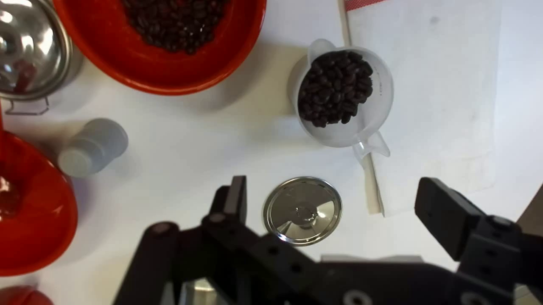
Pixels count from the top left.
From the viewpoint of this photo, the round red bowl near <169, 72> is 289 mm away.
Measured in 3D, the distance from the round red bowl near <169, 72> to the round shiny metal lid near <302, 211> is 217 mm.
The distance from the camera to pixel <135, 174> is 345 mm.
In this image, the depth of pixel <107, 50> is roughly 262 mm.
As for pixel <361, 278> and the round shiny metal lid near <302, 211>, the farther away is the round shiny metal lid near <302, 211>.
